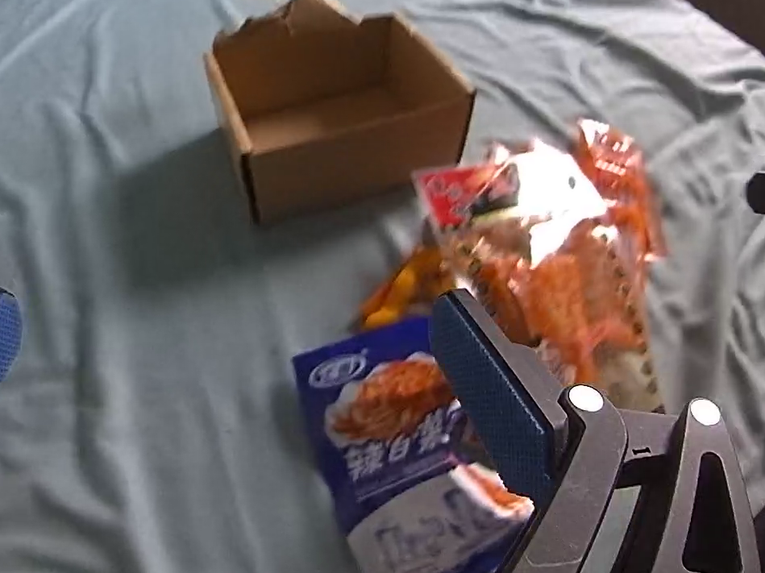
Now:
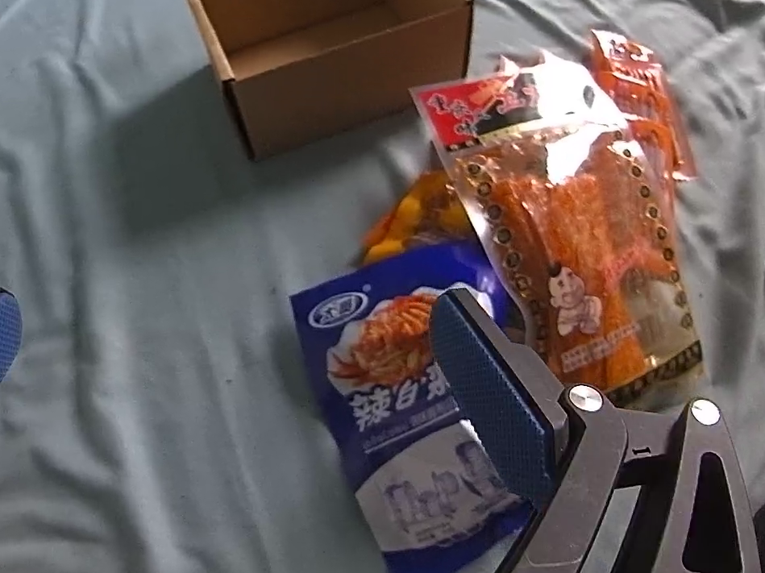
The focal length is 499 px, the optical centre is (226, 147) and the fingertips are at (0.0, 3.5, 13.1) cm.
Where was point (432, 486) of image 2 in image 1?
[420, 529]
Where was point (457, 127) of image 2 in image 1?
[452, 210]
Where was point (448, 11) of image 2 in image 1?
[451, 101]
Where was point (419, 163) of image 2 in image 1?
[414, 240]
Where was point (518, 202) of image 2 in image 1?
[504, 280]
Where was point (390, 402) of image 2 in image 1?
[383, 455]
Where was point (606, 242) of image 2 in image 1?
[581, 317]
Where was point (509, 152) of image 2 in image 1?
[498, 234]
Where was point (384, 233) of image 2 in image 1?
[381, 303]
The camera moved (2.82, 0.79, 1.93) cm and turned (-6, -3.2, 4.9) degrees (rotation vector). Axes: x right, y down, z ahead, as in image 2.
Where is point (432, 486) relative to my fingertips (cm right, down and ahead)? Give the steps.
Match in image 1: (420, 529)
Lens distortion: too large to triangulate
Depth by eye ~ 17.0 cm
Right of the camera ~ 9.2 cm
Down from the camera ~ 15.1 cm
From the fingertips = (right, down, depth) - fingertips = (9.2, 15.1, 17.0) - (0.0, 3.5, 13.1) = (9.2, 11.6, 3.9) cm
If I closed now, would that point be between the fingertips? no
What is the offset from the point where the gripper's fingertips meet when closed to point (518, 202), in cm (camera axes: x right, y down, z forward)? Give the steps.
Match in image 1: (504, 280)
Lens distortion: too large to triangulate
Depth by eye ~ 22.8 cm
Right of the camera ~ 15.3 cm
Down from the camera ~ 2.9 cm
From the fingertips = (right, down, depth) - fingertips = (15.3, 2.9, 22.8) - (0.0, 3.5, 13.1) = (15.3, -0.6, 9.7) cm
If I closed now, would that point be between the fingertips? no
